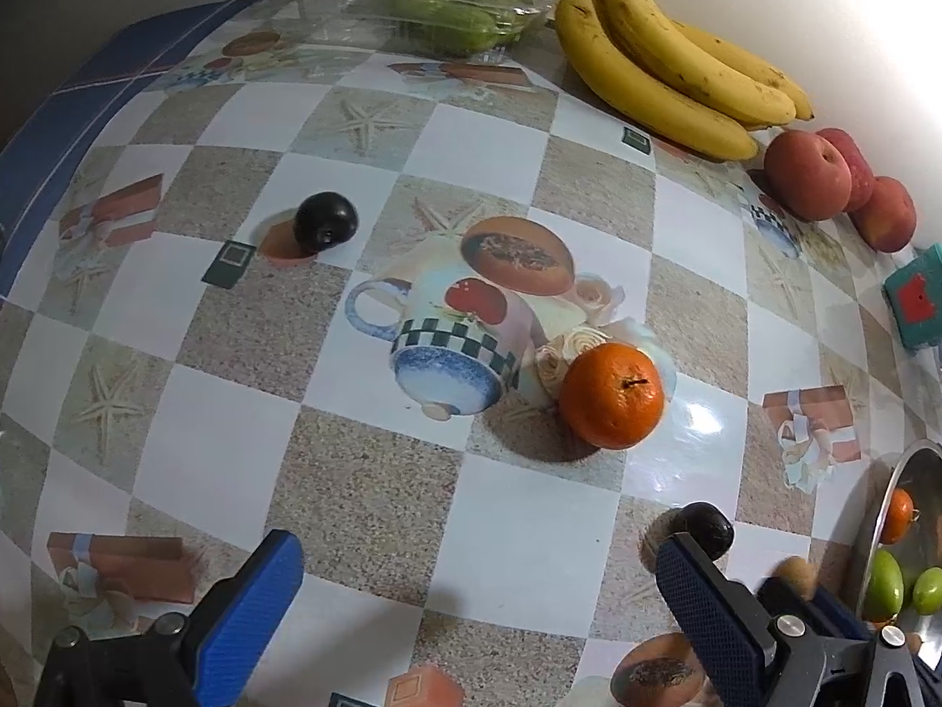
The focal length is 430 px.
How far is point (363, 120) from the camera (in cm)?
19.0
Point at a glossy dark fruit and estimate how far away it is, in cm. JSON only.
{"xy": [324, 216], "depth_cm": 15.5}
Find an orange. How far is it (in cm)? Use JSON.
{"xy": [612, 397], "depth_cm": 14.1}
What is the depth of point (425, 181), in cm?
18.6
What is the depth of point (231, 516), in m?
0.142
